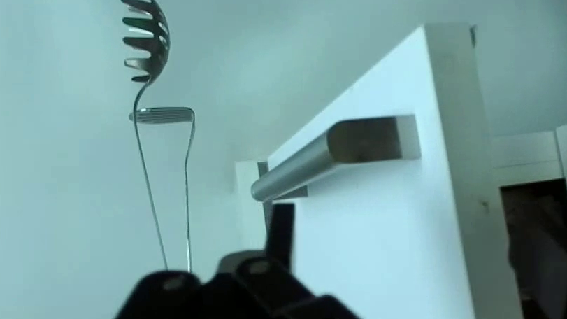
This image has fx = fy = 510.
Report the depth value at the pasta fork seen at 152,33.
17 in.
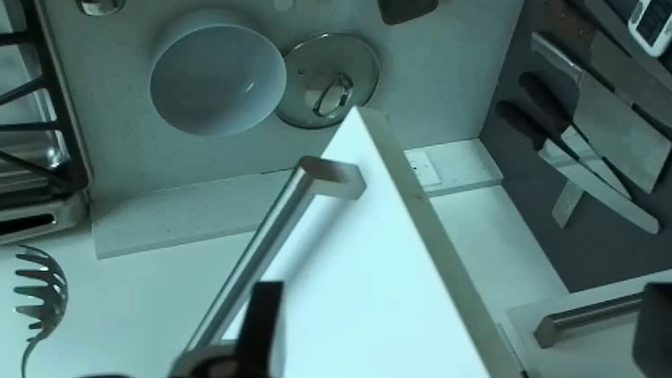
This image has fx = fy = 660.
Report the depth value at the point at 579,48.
34 in.
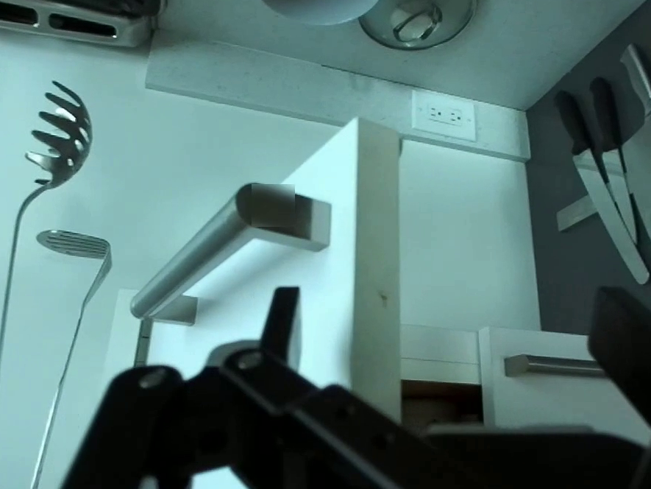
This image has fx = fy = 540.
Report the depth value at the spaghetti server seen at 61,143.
17 in.
